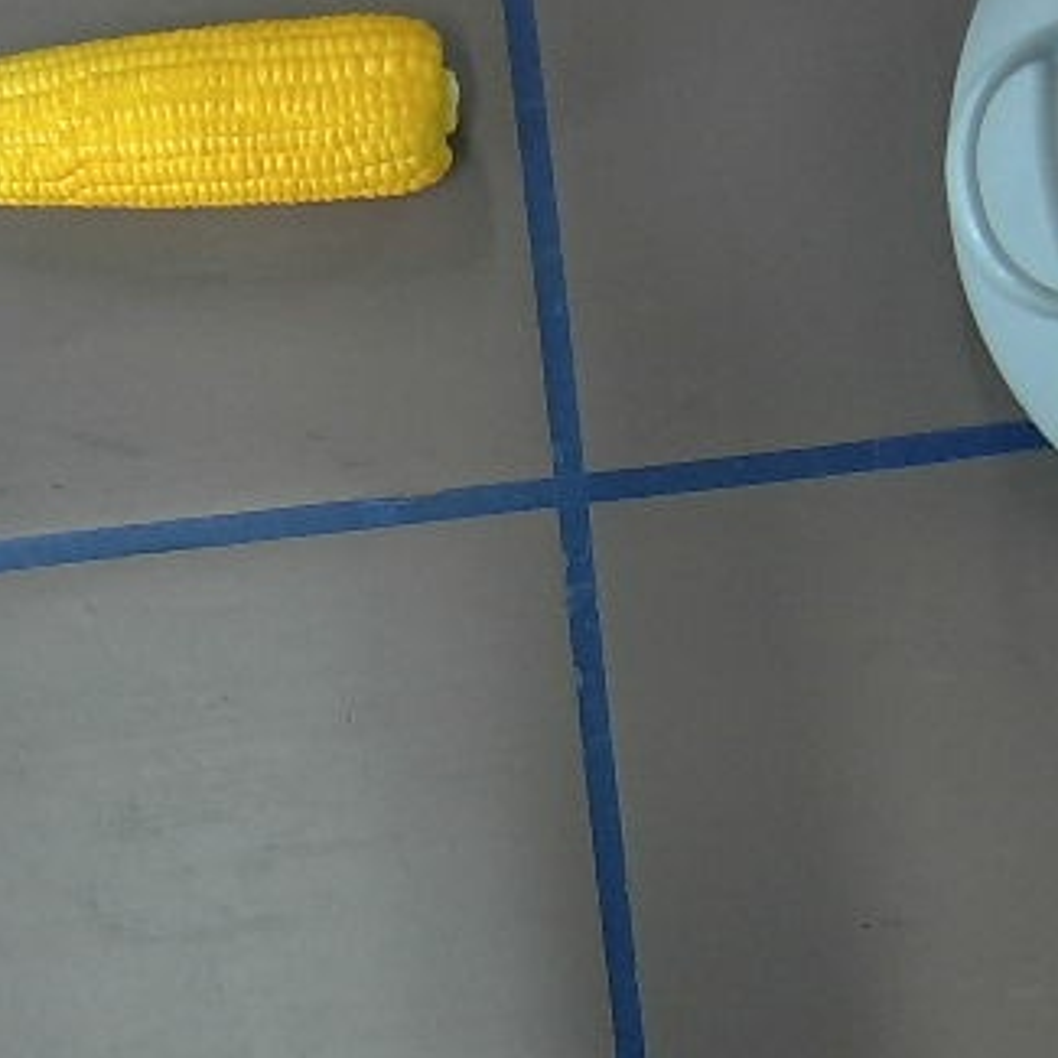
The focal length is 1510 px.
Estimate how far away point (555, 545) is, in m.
0.481
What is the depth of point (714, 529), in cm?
48.1
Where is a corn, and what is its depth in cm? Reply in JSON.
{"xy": [310, 109], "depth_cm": 43.0}
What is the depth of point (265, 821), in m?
0.487
